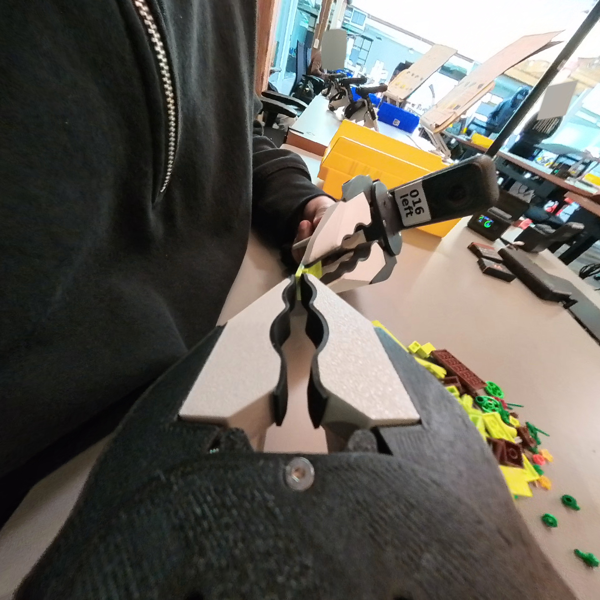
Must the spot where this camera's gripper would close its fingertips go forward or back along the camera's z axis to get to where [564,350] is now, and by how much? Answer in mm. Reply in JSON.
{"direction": "forward", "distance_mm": 193}

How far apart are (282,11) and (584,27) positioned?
4.96 metres

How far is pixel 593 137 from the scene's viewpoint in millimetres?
4302

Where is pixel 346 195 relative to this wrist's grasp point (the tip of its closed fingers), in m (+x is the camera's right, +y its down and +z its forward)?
(0.034, -0.063, 0.035)

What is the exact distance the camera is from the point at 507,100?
13.495 feet

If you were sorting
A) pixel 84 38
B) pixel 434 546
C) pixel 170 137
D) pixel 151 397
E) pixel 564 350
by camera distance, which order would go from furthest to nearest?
pixel 564 350 > pixel 170 137 > pixel 84 38 > pixel 151 397 > pixel 434 546

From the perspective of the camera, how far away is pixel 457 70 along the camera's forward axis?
4.47 metres

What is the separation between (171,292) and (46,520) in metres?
0.12

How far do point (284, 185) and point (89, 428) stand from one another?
0.30m

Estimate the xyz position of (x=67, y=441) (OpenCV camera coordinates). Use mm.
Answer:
(-121, 73, 130)

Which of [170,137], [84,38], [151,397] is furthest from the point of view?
[170,137]

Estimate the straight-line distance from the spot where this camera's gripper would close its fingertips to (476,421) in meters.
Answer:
0.17

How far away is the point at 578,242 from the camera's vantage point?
6.014 ft

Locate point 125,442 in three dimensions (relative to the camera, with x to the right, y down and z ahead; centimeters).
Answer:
(-4.1, 3.3, 5.8)

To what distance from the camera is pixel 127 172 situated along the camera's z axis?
0.415 ft

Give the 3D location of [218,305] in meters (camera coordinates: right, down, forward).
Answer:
(-0.070, 0.005, 0.215)

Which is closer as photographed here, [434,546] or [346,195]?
[434,546]

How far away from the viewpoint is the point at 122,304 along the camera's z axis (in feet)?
0.46

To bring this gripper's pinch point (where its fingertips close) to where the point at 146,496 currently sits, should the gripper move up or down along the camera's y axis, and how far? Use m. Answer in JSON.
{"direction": "down", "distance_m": 0.051}

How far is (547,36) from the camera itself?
0.91 meters

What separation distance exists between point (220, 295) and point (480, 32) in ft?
22.31

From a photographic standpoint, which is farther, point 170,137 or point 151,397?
point 170,137

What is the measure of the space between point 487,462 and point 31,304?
155 mm

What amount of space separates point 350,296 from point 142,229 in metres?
0.21

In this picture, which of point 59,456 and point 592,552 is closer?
point 59,456

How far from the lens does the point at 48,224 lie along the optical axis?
0.10 metres

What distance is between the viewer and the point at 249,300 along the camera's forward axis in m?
0.25
